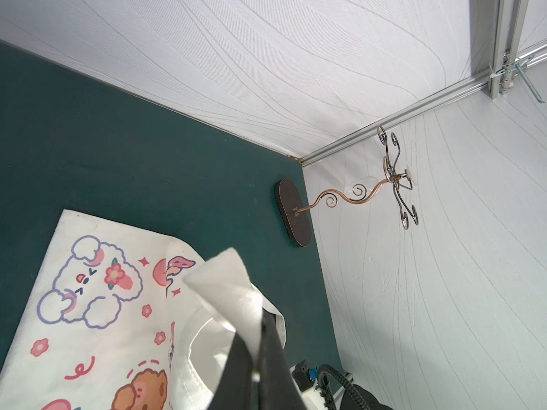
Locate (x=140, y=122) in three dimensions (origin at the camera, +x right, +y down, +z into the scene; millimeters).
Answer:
(-269, -156, 438)

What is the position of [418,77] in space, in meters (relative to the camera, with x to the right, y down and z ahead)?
(0.362, -0.302, 0.604)

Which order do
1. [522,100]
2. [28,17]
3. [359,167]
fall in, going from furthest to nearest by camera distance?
1. [359,167]
2. [522,100]
3. [28,17]

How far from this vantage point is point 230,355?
7.2cm

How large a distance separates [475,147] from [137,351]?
87.4 centimetres

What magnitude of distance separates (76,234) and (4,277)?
84 mm

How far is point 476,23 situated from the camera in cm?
47.9

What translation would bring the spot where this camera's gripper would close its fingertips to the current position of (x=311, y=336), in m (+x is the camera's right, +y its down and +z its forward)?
(0.116, 0.312, 0.598)

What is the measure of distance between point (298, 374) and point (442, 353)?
477mm

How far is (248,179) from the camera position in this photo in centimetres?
65.2

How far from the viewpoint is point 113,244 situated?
0.350 meters

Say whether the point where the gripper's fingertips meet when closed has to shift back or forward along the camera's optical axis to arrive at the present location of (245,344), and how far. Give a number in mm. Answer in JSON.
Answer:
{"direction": "back", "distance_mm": 20}

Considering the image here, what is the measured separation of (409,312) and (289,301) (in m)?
0.358

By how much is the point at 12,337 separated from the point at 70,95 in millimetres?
338

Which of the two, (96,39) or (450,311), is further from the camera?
(450,311)

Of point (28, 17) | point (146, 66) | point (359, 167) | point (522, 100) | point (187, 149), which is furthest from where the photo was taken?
point (359, 167)

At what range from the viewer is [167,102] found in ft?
1.622

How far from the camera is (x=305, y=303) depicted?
0.710m

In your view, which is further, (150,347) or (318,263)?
(318,263)

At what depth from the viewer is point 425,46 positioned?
507 millimetres

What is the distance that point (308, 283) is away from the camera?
0.750m

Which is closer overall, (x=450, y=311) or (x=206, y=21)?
(x=206, y=21)

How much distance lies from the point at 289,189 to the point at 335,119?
0.809 ft

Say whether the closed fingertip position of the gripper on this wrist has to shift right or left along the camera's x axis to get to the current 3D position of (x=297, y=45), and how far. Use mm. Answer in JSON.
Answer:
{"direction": "right", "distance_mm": 52}

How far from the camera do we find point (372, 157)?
80.4 cm

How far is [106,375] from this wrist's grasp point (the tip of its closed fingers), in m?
0.353

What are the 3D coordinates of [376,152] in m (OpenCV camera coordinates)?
(0.342, -0.165, 0.798)
